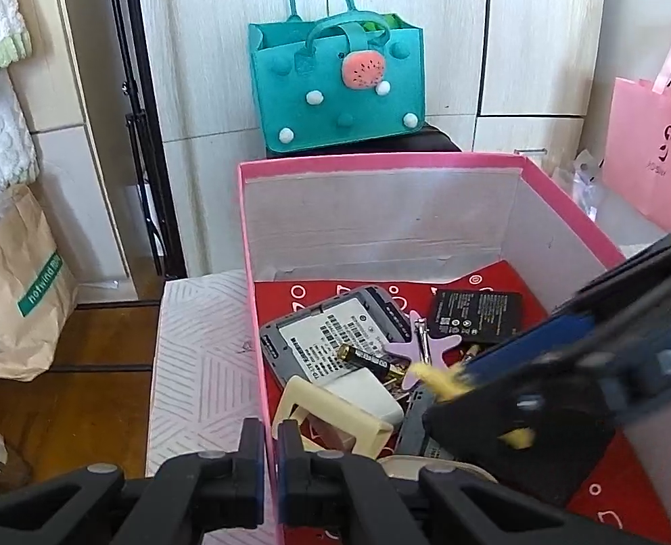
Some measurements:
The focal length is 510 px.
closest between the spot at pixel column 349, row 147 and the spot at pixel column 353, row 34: the spot at pixel column 353, row 34
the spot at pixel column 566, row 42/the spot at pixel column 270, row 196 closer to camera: the spot at pixel column 270, row 196
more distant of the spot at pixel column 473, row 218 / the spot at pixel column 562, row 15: the spot at pixel column 562, row 15
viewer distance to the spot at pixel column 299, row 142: 85 centimetres
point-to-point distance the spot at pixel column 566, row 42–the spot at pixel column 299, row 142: 73 centimetres
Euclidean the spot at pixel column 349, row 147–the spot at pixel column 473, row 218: 56 centimetres
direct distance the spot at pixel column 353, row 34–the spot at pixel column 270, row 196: 56 centimetres
